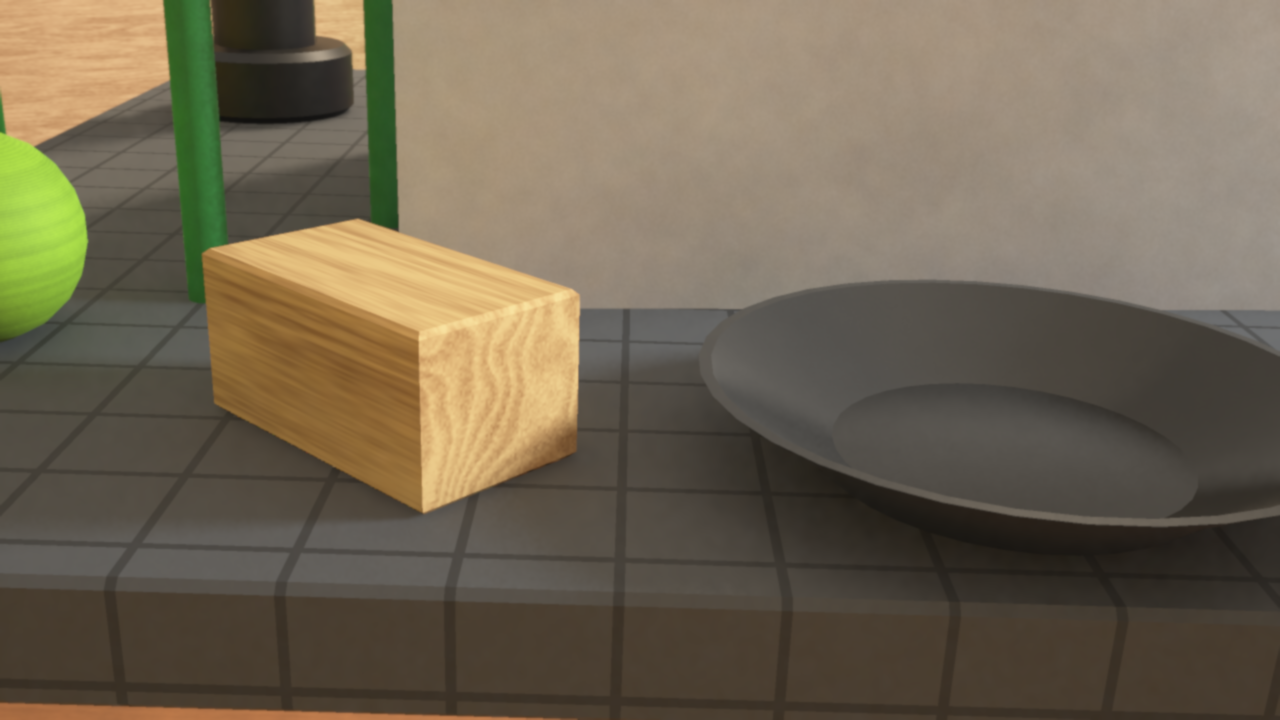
Query: What is the depth value of the plate seen at <1010, 410>? Round it. Use a full sentence.
Result: From where the picture was taken, the plate seen at <1010, 410> is about 14 inches away.
Query: Say the depth of the block seen at <395, 358>. Round it. Use a full sentence.
Result: By my estimate, the block seen at <395, 358> is 11 inches from the camera.
Query: the point at <552, 606> further than 20 inches from cam
Result: no
Query: Tell me whether the point at <387, 85> is closer to the camera than the point at <1102, 406>.
Result: no
Query: Distance of the point at <449, 413> from the lens? Round it. Use a full sentence.
Result: The point at <449, 413> is at a depth of 11 inches.
Query: Depth check: is the point at <1272, 577> in front of the point at <894, 18> from the camera's point of view?
Result: yes
